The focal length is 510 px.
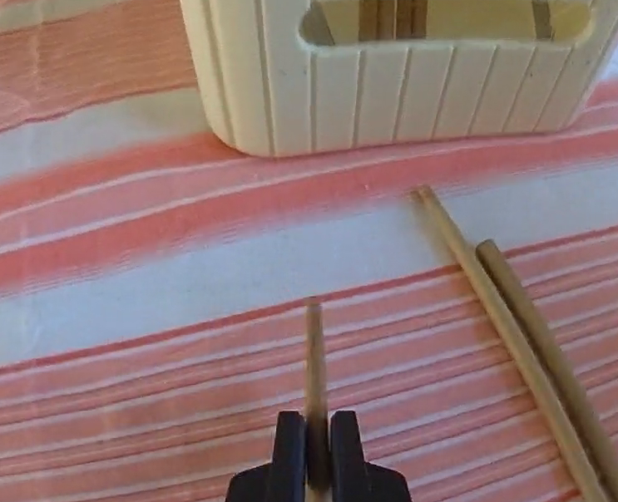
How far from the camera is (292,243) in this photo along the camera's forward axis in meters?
0.162

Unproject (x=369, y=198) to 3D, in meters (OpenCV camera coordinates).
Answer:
(0.020, -0.018, 0.169)

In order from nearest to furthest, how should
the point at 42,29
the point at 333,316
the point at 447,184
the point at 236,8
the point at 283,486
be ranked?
the point at 283,486 → the point at 236,8 → the point at 333,316 → the point at 447,184 → the point at 42,29

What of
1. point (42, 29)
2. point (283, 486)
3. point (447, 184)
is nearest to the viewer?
point (283, 486)

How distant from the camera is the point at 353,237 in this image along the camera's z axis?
163 mm

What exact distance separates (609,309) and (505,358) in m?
0.044

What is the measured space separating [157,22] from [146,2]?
2.0 centimetres

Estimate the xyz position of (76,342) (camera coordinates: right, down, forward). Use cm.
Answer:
(-7.2, 2.7, 14.6)

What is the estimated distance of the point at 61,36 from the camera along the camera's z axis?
21.8 centimetres

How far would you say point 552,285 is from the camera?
15.4cm

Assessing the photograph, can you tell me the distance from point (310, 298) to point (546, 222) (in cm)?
8.6

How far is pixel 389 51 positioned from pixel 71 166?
4.76 inches

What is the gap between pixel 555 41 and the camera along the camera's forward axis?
143 mm

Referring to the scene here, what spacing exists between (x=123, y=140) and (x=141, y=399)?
9.9 centimetres

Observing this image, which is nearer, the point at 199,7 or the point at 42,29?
the point at 199,7

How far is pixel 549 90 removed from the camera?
163 mm

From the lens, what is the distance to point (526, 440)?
131mm

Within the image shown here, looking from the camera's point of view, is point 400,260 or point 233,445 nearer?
point 233,445

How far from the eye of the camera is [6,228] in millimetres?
166

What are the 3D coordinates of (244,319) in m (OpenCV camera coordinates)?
(-0.019, 0.020, 0.149)

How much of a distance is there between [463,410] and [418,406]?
0.043 ft

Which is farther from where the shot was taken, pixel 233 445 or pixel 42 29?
pixel 42 29

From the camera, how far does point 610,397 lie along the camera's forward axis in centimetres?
13.5
